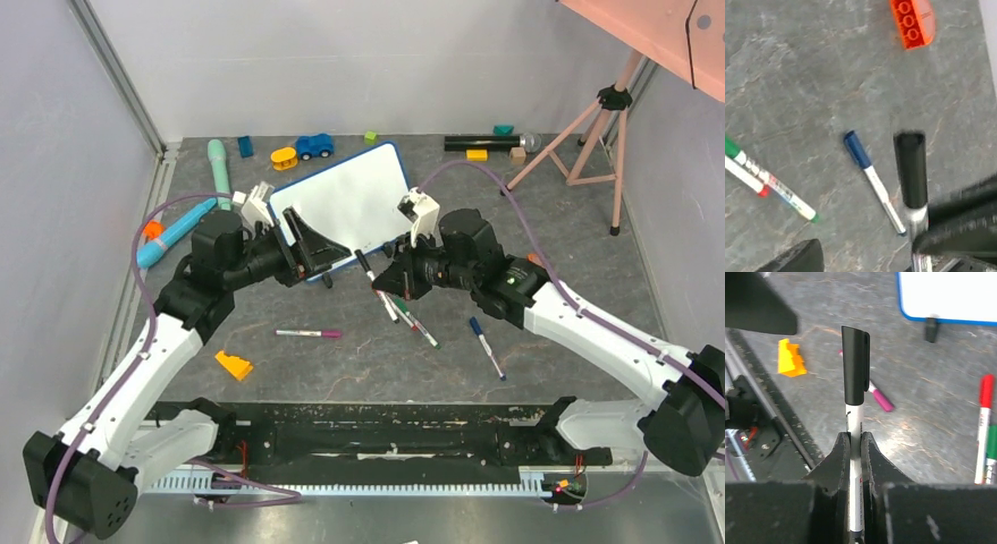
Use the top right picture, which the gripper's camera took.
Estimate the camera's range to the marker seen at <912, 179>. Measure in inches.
7.3
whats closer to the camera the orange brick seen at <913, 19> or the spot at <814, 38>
spot at <814, 38>
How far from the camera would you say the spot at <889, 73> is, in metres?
0.573
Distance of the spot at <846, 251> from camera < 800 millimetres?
yes
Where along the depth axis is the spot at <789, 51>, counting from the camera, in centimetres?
46.3
